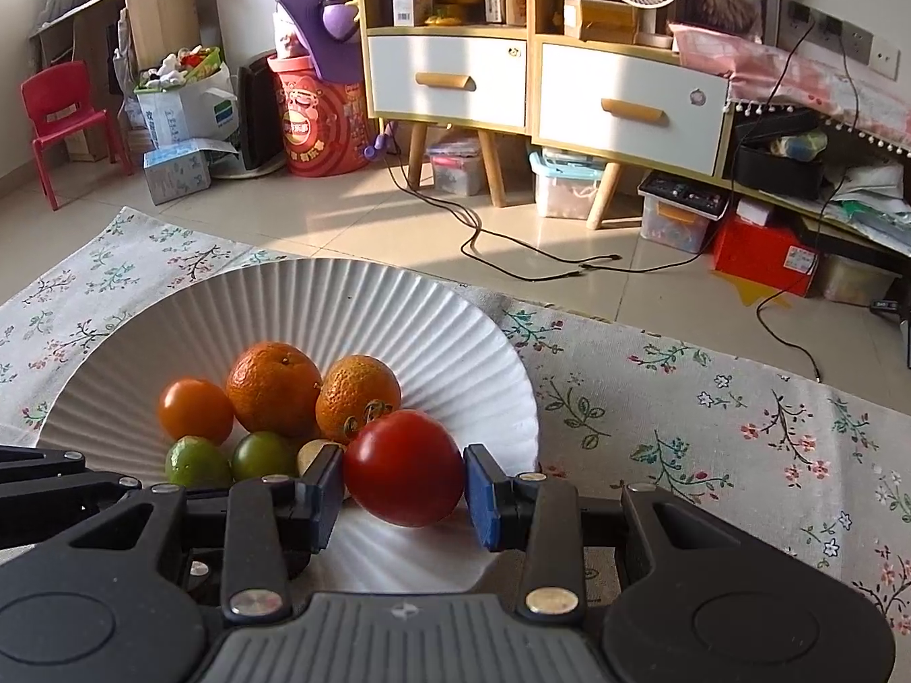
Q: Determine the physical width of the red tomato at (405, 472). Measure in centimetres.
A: 3.5 centimetres.
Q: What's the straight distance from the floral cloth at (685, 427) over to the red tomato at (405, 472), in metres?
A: 0.152 metres.
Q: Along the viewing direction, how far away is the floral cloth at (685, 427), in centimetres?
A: 20.7 centimetres.
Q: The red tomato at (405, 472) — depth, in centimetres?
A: 13.3 centimetres.
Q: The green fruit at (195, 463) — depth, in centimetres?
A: 17.4 centimetres.
